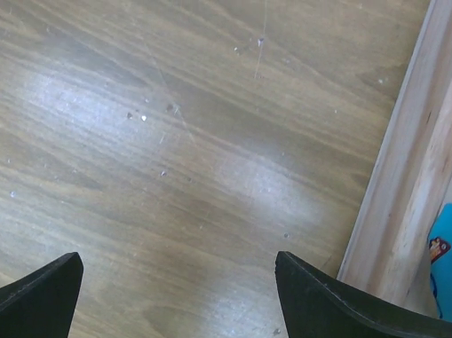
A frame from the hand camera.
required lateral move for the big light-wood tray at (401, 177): right
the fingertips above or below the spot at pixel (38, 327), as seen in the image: above
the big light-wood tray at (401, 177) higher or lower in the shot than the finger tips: higher
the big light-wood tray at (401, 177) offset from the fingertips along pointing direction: 55 mm
